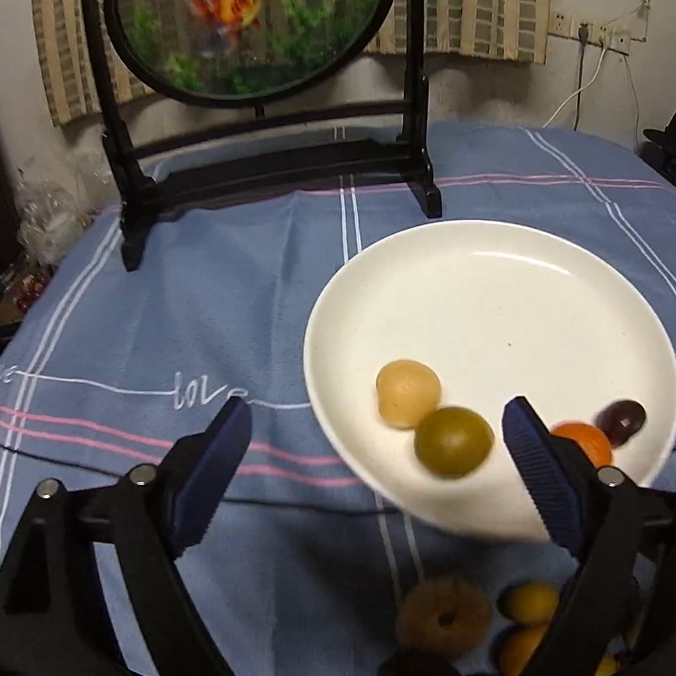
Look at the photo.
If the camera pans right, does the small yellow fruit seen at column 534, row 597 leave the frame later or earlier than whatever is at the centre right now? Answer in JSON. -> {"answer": "later"}
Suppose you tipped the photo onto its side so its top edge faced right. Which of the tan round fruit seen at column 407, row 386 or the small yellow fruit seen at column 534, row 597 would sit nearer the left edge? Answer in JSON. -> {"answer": "the small yellow fruit"}
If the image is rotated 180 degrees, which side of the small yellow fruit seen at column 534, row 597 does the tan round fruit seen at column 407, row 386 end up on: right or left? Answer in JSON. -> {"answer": "right"}
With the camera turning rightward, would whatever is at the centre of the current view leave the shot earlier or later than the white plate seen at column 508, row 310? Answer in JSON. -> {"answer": "earlier"}
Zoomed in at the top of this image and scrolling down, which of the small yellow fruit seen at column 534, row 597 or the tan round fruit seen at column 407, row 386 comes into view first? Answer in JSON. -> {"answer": "the tan round fruit"}
